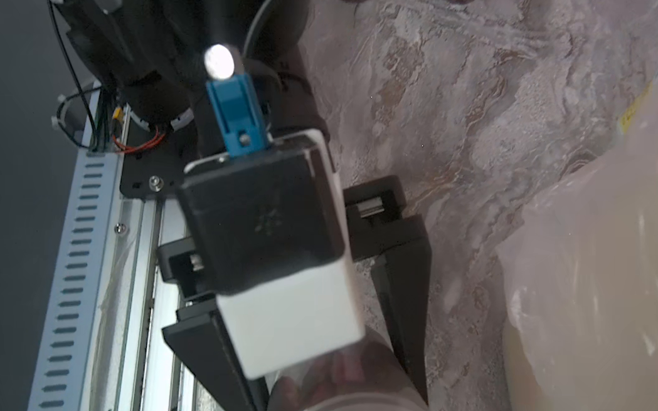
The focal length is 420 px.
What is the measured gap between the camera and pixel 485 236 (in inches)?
15.64

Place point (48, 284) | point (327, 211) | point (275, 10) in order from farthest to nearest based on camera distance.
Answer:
point (48, 284)
point (275, 10)
point (327, 211)

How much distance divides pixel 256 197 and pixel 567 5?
23.19 inches

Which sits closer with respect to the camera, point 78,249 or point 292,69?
point 292,69

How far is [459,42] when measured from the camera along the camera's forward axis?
504 millimetres

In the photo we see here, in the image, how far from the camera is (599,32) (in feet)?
1.653

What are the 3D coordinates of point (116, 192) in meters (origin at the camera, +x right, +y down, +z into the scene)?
(-0.202, -0.009, 0.438)

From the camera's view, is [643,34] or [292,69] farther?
[643,34]

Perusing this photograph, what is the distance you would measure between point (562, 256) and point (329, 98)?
1.124 ft

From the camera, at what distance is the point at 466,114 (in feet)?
1.509

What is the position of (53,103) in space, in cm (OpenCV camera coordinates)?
(-28.6, -9.7, 49.1)

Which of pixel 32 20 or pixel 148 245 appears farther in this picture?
pixel 32 20

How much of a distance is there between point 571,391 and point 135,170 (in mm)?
411

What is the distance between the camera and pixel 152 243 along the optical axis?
1.367 feet

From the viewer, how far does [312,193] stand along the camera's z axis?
3.56 inches

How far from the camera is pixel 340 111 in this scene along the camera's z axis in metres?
0.470

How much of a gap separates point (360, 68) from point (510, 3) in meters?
0.215

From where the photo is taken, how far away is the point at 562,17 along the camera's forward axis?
516 millimetres

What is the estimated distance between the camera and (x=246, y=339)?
0.094 meters

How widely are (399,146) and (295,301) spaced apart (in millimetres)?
371

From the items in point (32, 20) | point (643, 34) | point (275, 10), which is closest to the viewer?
point (275, 10)

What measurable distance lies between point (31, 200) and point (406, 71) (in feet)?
1.316

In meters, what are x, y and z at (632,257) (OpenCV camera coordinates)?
(0.108, 0.017, 0.137)
